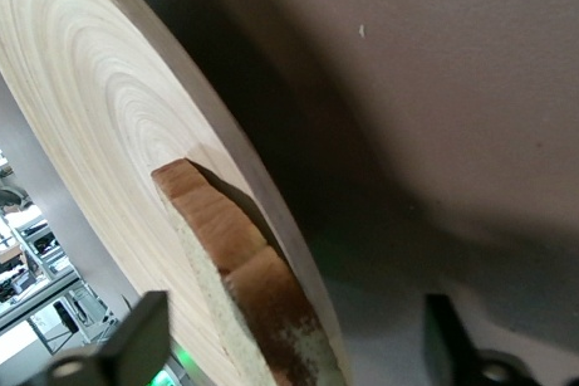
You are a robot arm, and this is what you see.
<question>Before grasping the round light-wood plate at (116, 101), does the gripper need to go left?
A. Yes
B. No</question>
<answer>A.</answer>
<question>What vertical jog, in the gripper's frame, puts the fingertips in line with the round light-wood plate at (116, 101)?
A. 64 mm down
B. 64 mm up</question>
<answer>B.</answer>
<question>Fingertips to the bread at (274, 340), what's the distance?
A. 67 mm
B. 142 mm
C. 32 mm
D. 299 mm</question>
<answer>C.</answer>
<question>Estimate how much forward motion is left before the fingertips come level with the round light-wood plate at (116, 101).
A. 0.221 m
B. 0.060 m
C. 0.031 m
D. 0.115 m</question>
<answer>D.</answer>
